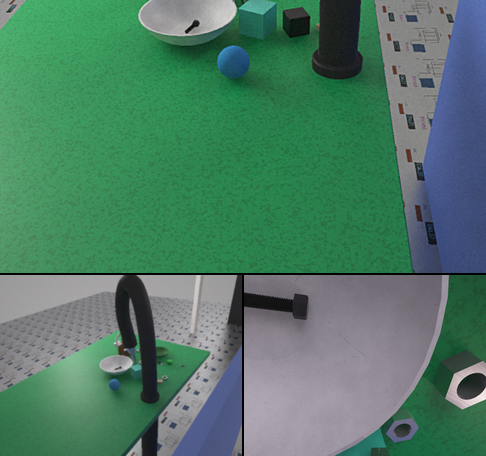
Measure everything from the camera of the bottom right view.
For the log: distance between the bolt at (279, 304) and the nut at (402, 429)? Reply in plain English.
=> From the bolt at (279, 304) to the nut at (402, 429) it is 14.4 cm.
How far does the camera sit from the spot at pixel (299, 387)? Reply in plain English.
=> In this image, the depth of the spot at pixel (299, 387) is roughly 14.0 cm.
What's the 3D distance the spot at pixel (267, 382) to the spot at pixel (441, 379)? Reply in plain English.
=> The segment joining the spot at pixel (267, 382) and the spot at pixel (441, 379) has a length of 13.0 cm.
Depth of the bolt at (279, 304) from the viewer? Reply in plain English.
=> Seen from the camera, the bolt at (279, 304) lies at a depth of 11.2 cm.
What's the distance to the spot at pixel (267, 382) from the camera position? Reply in plain English.
=> From the lens, the spot at pixel (267, 382) is about 13.9 cm away.
